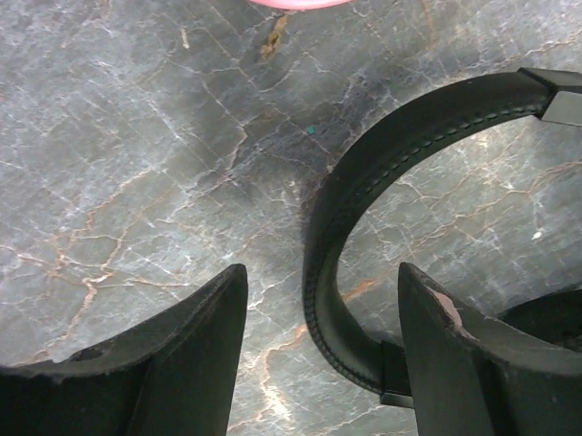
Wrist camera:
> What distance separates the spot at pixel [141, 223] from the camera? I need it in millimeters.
I'd estimate 185 mm.
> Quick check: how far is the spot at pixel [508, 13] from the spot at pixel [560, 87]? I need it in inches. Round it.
I get 2 in.
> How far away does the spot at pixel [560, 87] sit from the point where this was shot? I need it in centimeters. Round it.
11 cm or so.
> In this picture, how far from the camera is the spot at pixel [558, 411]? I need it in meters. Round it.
About 0.05 m from the camera.
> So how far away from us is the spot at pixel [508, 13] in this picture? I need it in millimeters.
That's 142 mm.
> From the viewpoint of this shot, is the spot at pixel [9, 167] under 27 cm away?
Yes.
